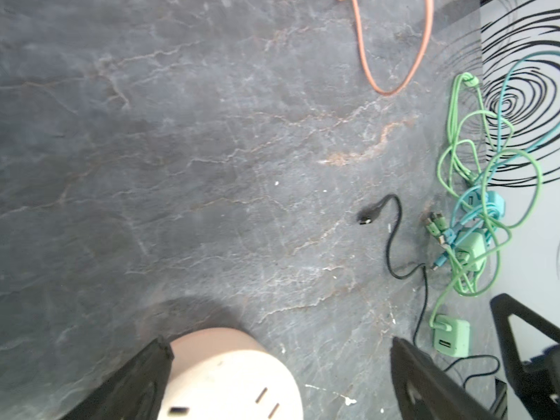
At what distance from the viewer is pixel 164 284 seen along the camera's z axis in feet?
0.391

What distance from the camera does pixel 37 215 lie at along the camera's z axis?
94 millimetres

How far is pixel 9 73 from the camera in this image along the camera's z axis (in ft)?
0.300

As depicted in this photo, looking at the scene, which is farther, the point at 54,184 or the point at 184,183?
the point at 184,183

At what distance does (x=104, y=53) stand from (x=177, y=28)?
0.039 m

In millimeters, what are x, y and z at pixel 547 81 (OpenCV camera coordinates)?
(474, -212, 423)

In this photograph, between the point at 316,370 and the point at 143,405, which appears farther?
the point at 316,370

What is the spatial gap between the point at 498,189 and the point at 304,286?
0.523 m

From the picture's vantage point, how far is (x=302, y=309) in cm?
17.2

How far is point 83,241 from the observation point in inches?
4.02

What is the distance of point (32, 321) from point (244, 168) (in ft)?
0.370

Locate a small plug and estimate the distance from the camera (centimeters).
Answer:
(366, 218), 20.8 centimeters

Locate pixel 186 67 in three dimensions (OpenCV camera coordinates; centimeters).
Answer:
(-5.1, -7.2, 13.0)

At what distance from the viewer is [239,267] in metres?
0.144

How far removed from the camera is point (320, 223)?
18.5 centimetres

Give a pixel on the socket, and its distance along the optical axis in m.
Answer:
[230, 380], 0.108 m

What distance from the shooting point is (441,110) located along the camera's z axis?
1.072 feet

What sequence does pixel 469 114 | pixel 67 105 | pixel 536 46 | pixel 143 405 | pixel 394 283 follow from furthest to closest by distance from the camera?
pixel 536 46
pixel 469 114
pixel 394 283
pixel 67 105
pixel 143 405

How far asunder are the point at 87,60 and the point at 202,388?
0.142m
